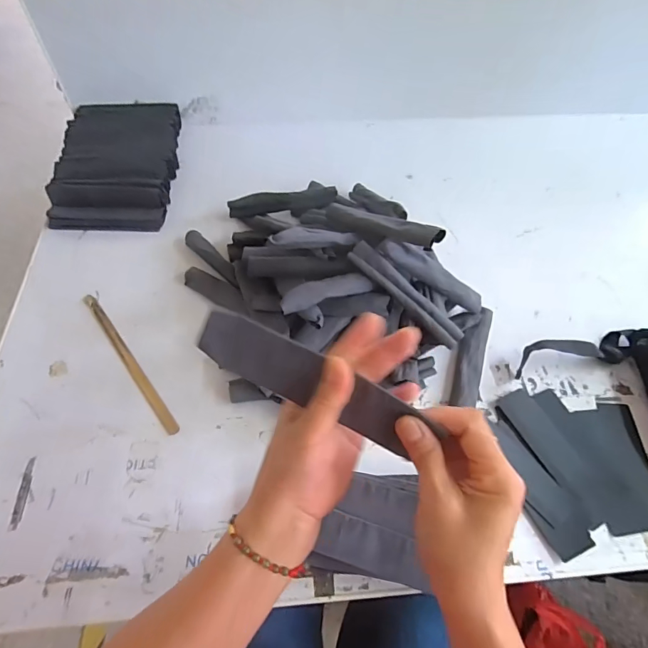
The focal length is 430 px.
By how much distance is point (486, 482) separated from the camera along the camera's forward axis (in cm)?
27.3

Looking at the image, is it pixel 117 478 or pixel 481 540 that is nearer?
pixel 481 540

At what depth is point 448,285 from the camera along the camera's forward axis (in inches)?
24.19

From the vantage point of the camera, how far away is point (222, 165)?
0.96 m

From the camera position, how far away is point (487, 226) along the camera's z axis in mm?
791

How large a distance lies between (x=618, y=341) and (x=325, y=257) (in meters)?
0.45

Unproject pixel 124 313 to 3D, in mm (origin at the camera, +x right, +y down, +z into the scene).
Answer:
(-303, -16, 661)

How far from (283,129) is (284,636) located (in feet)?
2.99

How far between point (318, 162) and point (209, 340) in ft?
2.53

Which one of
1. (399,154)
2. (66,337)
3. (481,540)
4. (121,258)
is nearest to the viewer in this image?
(481,540)

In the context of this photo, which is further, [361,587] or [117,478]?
[117,478]

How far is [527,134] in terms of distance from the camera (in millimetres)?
917

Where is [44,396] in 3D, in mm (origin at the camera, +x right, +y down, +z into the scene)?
(-373, 97, 579)

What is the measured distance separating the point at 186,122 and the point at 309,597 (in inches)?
34.53

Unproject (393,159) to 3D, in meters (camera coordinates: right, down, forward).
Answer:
(0.148, -0.352, 0.928)

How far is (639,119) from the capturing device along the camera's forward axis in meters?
0.97

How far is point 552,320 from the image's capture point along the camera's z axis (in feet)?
2.21

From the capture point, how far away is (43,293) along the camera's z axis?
0.66 metres

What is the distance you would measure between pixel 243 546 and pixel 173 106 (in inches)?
34.38

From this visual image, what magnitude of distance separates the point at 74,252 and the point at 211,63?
0.46m

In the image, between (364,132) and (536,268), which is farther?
(364,132)

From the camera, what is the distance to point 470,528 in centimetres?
26.6

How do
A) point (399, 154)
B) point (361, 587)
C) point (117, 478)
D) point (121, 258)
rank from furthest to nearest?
point (399, 154), point (121, 258), point (117, 478), point (361, 587)
